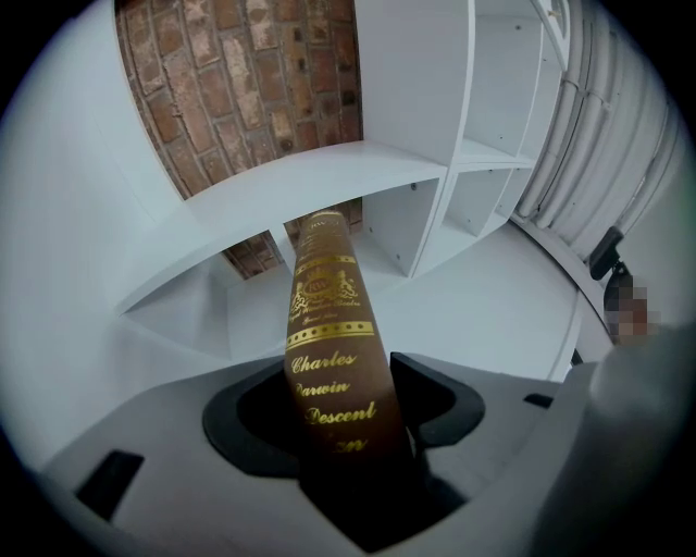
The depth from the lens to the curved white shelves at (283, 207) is 6.4 inches.
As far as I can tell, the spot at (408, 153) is 9.2 inches from the camera.
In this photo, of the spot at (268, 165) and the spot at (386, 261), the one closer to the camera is the spot at (268, 165).
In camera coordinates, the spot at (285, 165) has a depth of 9.8 inches.
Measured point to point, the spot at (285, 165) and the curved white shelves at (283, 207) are 6.1 inches apart.
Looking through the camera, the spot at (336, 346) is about 3.2 inches away.
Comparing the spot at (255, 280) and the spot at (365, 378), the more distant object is the spot at (255, 280).
